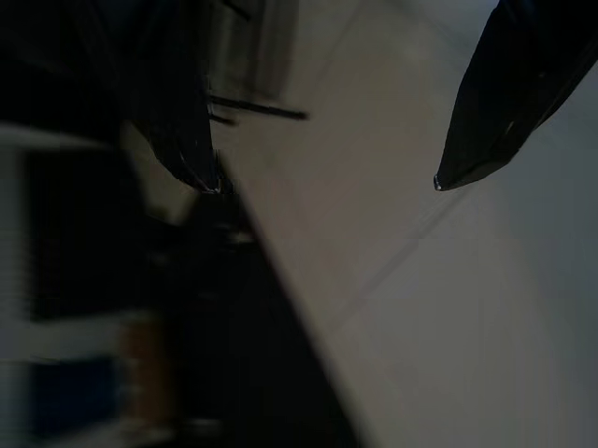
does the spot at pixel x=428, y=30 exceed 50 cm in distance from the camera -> Yes
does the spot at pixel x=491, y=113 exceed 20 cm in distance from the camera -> No
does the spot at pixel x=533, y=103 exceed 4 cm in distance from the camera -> Yes
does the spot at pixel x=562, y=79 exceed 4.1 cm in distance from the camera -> Yes
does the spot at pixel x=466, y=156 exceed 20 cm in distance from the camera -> No
